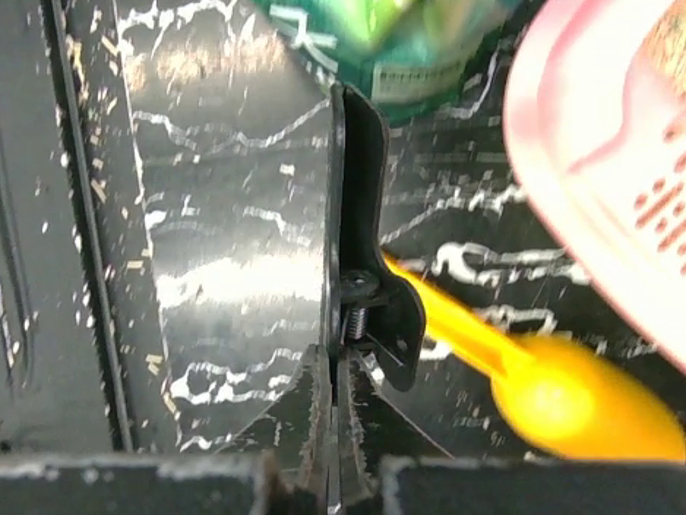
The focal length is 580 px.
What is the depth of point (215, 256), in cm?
34.3
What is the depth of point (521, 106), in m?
0.235
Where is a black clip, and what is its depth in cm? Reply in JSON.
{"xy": [378, 316], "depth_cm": 14.1}
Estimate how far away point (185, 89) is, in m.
0.334
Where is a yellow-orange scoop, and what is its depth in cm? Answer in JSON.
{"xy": [563, 400], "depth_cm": 29.2}
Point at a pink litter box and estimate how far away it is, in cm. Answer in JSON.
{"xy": [680, 243], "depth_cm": 22.8}
